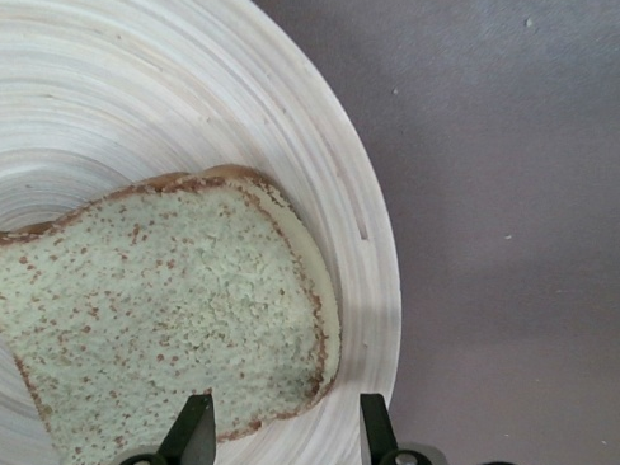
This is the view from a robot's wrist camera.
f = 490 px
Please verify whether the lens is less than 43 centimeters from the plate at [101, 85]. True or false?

True.

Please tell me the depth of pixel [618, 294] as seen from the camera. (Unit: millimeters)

That's 214 millimeters.

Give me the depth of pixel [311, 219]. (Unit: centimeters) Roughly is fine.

Estimated at 18 centimeters.

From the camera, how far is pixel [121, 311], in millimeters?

Roughly 192 millimeters.

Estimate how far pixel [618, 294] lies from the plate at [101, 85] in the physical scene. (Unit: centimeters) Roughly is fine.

Roughly 23 centimeters.

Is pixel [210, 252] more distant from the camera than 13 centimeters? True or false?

True.

